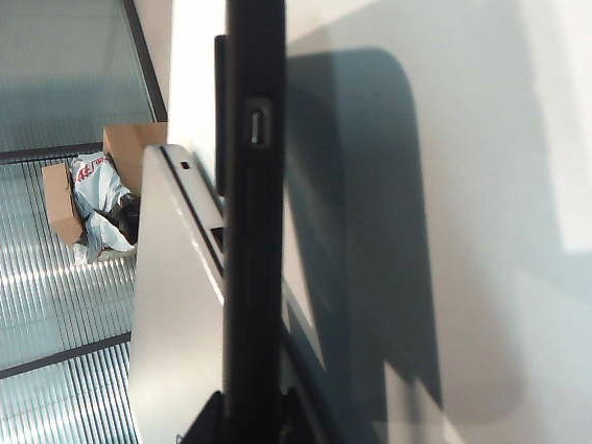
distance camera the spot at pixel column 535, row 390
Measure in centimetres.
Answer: 8.4 centimetres.
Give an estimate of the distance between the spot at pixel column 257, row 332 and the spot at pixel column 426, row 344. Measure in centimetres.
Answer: 4.2 centimetres.
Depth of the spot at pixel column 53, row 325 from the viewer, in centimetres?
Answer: 155.0 centimetres.
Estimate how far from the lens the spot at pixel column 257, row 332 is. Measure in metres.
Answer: 0.083 metres.
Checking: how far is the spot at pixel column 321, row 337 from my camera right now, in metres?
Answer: 0.139 metres.
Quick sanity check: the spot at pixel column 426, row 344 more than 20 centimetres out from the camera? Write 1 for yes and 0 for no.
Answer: 0
